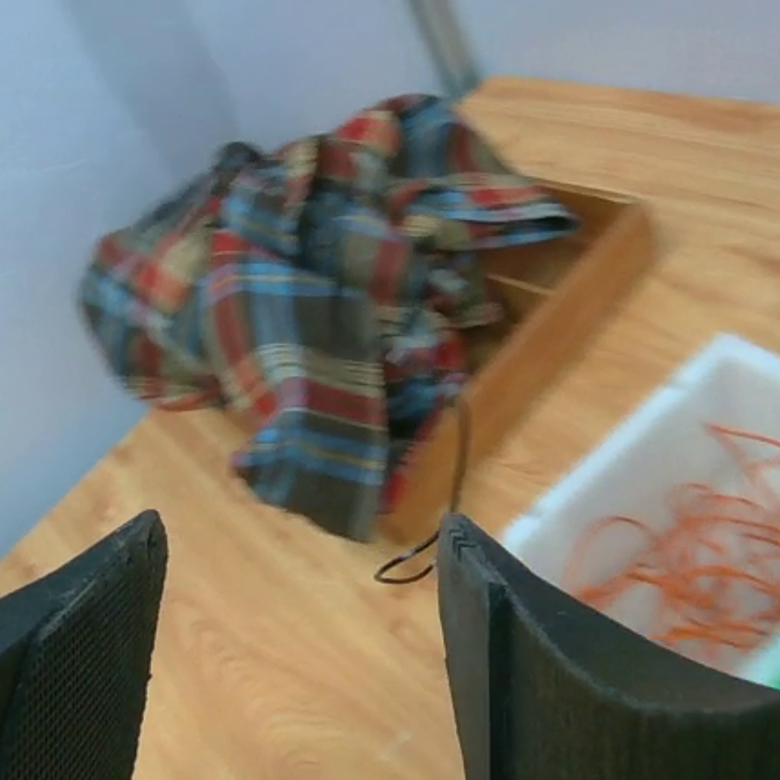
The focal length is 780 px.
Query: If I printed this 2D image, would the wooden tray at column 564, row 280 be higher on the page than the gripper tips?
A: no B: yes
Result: B: yes
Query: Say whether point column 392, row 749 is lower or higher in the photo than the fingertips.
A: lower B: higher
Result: A: lower
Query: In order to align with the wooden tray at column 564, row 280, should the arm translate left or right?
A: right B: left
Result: A: right
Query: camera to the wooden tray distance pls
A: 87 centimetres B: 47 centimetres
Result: B: 47 centimetres
